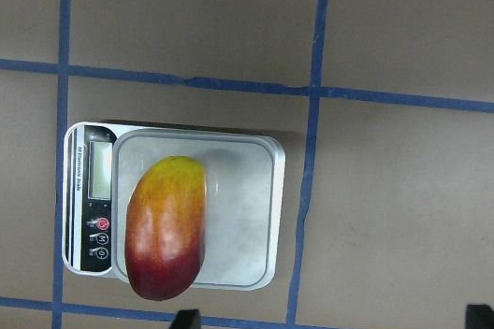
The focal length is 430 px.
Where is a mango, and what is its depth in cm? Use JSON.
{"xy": [166, 207], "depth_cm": 33.2}
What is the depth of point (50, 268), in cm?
43.5
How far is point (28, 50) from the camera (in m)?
0.410
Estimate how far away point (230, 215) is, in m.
0.389
